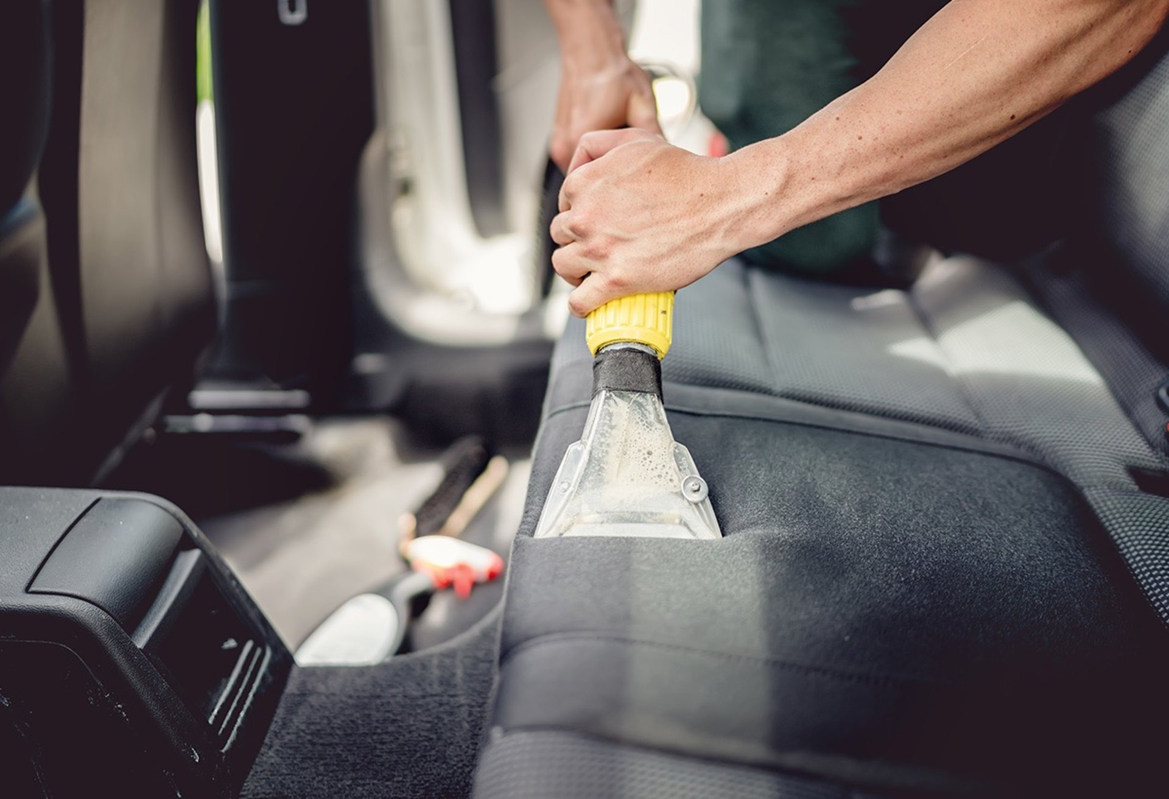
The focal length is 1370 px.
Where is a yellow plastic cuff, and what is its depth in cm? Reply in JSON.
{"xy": [632, 322], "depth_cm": 77.8}
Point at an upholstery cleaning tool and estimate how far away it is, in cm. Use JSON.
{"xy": [629, 439], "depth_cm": 74.3}
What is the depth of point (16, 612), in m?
0.713
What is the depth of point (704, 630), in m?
0.639
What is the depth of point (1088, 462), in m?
0.859
